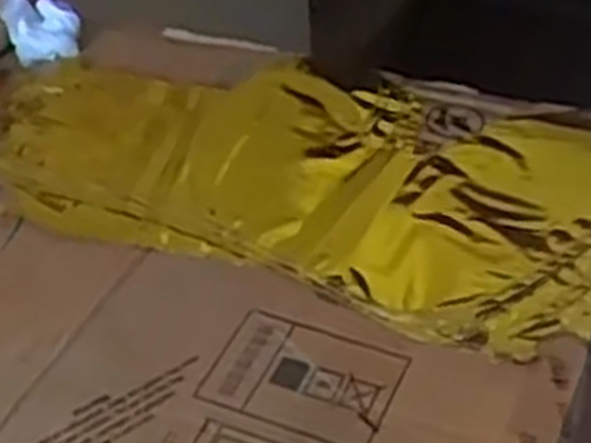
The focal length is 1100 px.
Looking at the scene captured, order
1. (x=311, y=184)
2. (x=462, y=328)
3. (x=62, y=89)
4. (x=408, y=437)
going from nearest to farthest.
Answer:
(x=408, y=437) < (x=462, y=328) < (x=311, y=184) < (x=62, y=89)

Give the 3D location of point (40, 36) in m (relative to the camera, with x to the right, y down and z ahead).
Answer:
(-0.190, -0.138, 0.824)

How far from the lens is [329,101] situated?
767mm

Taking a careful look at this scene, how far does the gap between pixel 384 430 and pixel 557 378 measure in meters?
0.095

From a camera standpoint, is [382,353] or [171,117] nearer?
[382,353]

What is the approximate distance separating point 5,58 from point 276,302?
337 millimetres

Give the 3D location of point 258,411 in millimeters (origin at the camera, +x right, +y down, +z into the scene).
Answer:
(-18, 93, 539)

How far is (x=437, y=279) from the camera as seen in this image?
62.7 centimetres

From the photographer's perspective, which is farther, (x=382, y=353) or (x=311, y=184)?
(x=311, y=184)

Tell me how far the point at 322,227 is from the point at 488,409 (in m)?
0.197

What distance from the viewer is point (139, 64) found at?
0.803 m

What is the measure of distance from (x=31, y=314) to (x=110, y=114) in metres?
0.211

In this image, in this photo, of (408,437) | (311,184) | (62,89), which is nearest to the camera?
(408,437)

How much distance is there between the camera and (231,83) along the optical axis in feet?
2.641

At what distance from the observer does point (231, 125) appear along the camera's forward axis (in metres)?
0.752

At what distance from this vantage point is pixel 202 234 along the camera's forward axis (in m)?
0.640

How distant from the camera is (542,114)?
74.4 cm

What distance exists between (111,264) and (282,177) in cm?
13.9

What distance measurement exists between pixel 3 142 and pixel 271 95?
0.184m

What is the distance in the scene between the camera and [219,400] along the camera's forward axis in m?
0.543

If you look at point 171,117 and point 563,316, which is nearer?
point 563,316

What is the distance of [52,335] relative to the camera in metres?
0.577

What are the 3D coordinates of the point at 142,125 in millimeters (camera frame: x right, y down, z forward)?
(-104, -66, 756)
